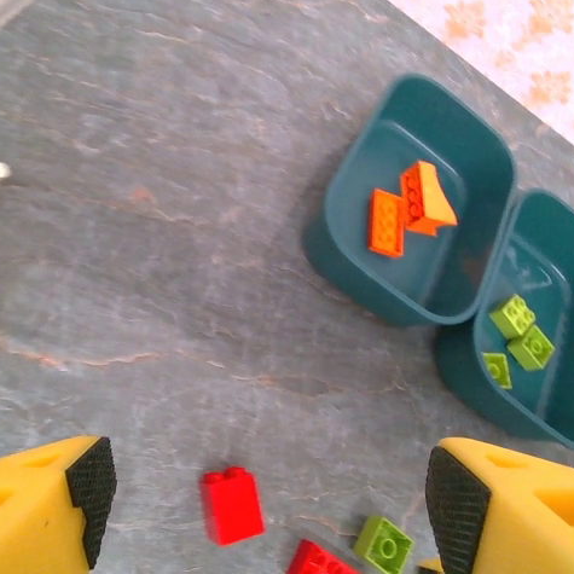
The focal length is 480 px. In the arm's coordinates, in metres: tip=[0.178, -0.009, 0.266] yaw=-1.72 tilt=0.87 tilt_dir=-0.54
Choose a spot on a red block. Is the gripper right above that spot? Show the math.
Red block: pixel (232, 505)
Spot straight below the gripper: (120, 455)
Error right in the image: about 0.071 m
Error up in the image: about -0.032 m
Image right, in the arm's axes = (cos(yaw), sin(yaw)) = (cos(-1.72), sin(-1.72)) = (-0.149, -0.989)
Image up, in the arm's axes = (-sin(yaw), cos(yaw)) = (0.989, -0.149)
Move = error right * image right + error up * image up = 0.071 * (-0.149, -0.989) + (-0.032) * (0.989, -0.149) = (-0.042, -0.065) m
Target = tip + move = (0.178, -0.009) + (-0.042, -0.065) = (0.136, -0.074) m
Length of the move = sqrt((-0.042)^2 + (-0.065)^2) = 0.077 m
Lined up (within 0.02 m)? 0.077 >= 0.02, so no
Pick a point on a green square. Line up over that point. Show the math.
Green square: pixel (382, 544)
Spot straight below the gripper: (120, 455)
Error right in the image: about 0.190 m
Error up in the image: about -0.065 m
Image right, in the arm's axes = (cos(yaw), sin(yaw)) = (cos(-1.72), sin(-1.72)) = (-0.149, -0.989)
Image up, in the arm's axes = (-sin(yaw), cos(yaw)) = (0.989, -0.149)
Move = error right * image right + error up * image up = 0.190 * (-0.149, -0.989) + (-0.065) * (0.989, -0.149) = (-0.093, -0.178) m
Target = tip + move = (0.178, -0.009) + (-0.093, -0.178) = (0.085, -0.187) m
Length of the move = sqrt((-0.093)^2 + (-0.178)^2) = 0.201 m
Lined up before moving (within 0.02 m)? 0.201 >= 0.02, so no
